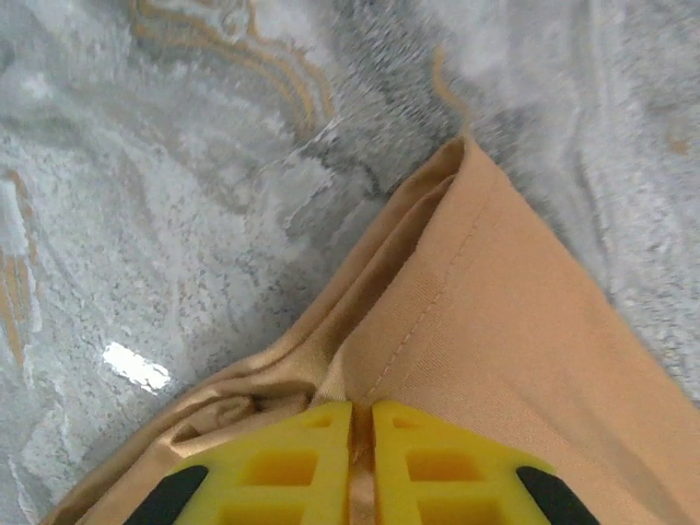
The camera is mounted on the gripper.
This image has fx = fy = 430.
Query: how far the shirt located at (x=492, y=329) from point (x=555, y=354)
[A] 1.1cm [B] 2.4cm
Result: B
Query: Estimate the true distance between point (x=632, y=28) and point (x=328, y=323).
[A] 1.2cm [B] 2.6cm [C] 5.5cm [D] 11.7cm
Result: D
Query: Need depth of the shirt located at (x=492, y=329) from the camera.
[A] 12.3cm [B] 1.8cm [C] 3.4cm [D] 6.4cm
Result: A
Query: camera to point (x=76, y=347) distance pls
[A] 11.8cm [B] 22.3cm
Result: A
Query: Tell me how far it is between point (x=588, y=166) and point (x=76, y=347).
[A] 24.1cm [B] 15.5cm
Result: B
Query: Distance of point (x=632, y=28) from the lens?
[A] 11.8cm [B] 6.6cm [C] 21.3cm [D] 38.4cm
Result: A
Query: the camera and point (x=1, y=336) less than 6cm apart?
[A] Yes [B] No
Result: B
